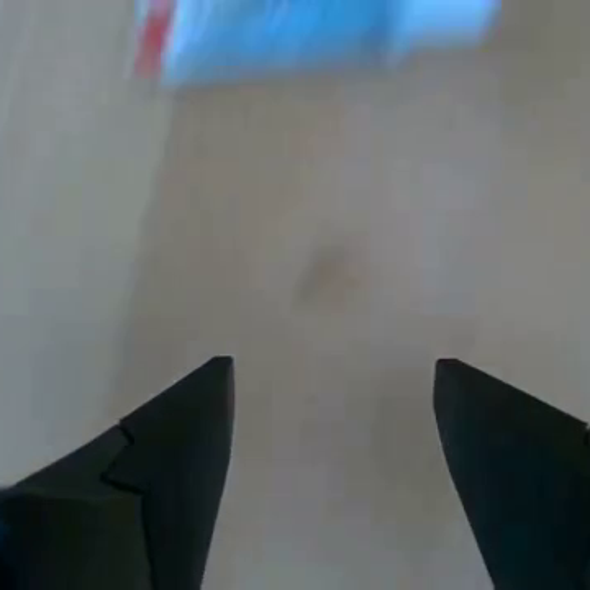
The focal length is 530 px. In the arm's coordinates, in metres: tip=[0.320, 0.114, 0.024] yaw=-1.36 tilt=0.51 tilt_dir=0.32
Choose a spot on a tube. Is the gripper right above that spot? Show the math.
Tube: pixel (308, 35)
Going straight down, the gripper lands at: (336, 380)
Gap right in the image ≈ -0.008 m
Gap up in the image ≈ 0.103 m
Image right, in the arm's axes = (cos(yaw), sin(yaw)) = (cos(-1.36), sin(-1.36)) = (0.209, -0.978)
Image up, in the arm's axes = (-sin(yaw), cos(yaw)) = (0.978, 0.209)
Move = gap right · image right + gap up · image up = -0.008 · (0.209, -0.978) + 0.103 · (0.978, 0.209) = (0.099, 0.029) m
Goal = tip + move = (0.320, 0.114) + (0.099, 0.029) = (0.419, 0.143) m
Length of the move = √(0.099² + 0.029²) = 0.103 m
Lined up (within 0.02 m)? 0.103 ≥ 0.02, so no
